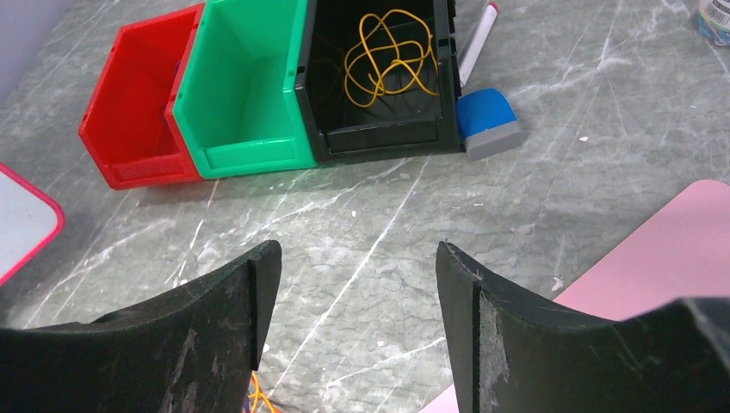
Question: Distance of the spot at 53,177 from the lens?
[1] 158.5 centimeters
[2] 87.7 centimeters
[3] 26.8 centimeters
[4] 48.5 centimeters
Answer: 4

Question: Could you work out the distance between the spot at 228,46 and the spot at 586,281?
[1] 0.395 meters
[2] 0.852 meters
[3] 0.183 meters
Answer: 1

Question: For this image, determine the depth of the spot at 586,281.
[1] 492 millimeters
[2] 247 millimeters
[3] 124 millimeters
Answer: 2

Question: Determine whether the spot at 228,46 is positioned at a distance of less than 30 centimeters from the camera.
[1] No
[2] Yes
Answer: 1

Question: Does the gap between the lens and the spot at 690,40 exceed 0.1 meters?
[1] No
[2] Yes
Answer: 2

